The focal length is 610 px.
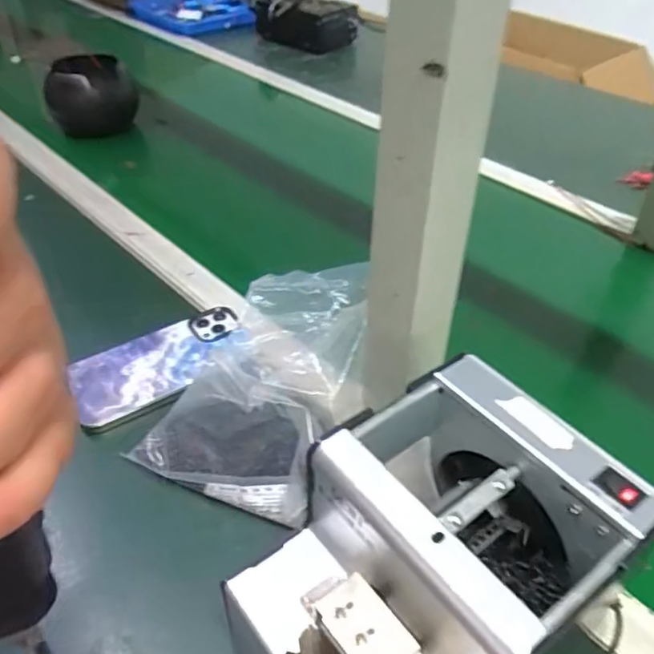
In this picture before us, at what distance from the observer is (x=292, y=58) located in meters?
1.279

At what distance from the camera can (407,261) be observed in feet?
1.177

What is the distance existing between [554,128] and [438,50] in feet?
2.659

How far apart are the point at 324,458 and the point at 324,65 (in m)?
1.147

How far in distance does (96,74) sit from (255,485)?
2.481ft

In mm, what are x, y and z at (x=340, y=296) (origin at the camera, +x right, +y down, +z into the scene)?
(11, -25, 493)

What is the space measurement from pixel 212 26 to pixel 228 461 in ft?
4.224

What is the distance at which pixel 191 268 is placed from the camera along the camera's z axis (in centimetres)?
65.6

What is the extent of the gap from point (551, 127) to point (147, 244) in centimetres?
67.4

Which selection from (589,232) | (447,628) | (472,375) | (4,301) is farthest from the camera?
(589,232)

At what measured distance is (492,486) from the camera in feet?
0.956

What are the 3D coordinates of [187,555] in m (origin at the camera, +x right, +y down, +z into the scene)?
(-0.096, 0.157, 0.419)

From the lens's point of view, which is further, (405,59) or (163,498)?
(163,498)

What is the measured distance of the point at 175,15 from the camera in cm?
152.1

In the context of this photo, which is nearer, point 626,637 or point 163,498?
point 626,637

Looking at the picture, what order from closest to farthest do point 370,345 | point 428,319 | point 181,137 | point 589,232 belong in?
1. point 428,319
2. point 370,345
3. point 589,232
4. point 181,137

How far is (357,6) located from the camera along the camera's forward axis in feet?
4.327

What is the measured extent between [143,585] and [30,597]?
26.1cm

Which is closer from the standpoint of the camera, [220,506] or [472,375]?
[472,375]

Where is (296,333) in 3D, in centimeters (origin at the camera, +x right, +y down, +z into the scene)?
(-2.5, 0.6, 50.1)

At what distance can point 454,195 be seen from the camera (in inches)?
13.15

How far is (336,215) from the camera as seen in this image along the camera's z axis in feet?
3.146

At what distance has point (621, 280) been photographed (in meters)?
0.727
